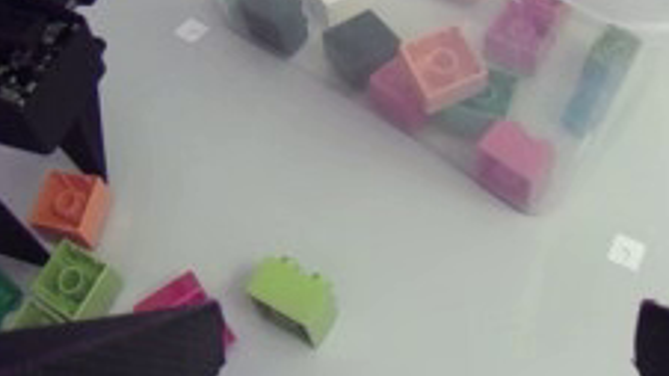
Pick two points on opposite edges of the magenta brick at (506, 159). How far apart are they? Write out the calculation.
Physical span ≈ 3.6 cm
Endpoints: (478, 142), (546, 183)
Span in pixels = √((546 - 478)² + (183 - 142)²) = 79 px
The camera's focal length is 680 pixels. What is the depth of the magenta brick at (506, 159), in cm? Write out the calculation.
Depth = focal length × physical span / span in pixels = 680 × 3.6 / 79 = 31.0 cm
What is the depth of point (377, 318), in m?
0.29
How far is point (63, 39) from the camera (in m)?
0.20
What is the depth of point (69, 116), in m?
0.21
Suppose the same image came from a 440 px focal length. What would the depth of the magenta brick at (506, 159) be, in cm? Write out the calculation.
Depth = focal length × physical span / span in pixels = 440 × 3.6 / 79 = 20.1 cm
